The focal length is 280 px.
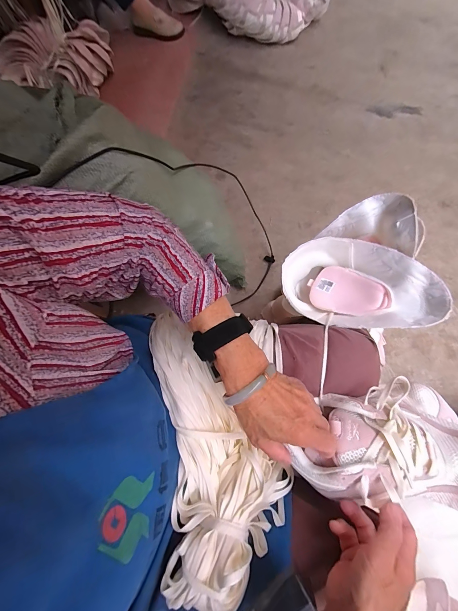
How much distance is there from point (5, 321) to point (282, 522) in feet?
1.224

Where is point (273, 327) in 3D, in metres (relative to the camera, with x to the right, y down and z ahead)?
(0.069, 0.032, 0.421)

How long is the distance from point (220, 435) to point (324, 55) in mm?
1550

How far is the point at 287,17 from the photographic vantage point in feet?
3.679

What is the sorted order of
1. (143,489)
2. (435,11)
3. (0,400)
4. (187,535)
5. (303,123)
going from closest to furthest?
1. (0,400)
2. (143,489)
3. (187,535)
4. (303,123)
5. (435,11)

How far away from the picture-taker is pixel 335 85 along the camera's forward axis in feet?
3.631

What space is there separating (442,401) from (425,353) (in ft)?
1.449

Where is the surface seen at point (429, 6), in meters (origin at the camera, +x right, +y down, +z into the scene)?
(0.954, -1.421, 1.238)

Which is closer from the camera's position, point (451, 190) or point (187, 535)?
point (187, 535)

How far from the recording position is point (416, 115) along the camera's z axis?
3.388ft

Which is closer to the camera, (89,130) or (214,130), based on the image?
(89,130)

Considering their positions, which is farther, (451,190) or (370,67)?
(370,67)

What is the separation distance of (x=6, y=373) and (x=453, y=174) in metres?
1.317

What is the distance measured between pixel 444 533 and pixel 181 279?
2.989ft

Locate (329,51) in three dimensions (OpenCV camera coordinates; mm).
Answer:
(444, -1110, 1168)

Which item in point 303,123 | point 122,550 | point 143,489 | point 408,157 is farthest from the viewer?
point 303,123

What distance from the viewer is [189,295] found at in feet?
0.941

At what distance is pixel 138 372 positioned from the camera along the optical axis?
0.324 meters

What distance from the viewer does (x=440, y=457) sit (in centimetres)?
30.5

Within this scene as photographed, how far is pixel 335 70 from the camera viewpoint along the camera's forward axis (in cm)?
112.8

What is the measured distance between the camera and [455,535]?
0.675m

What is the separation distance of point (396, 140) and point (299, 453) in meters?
1.141

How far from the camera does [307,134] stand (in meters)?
1.025
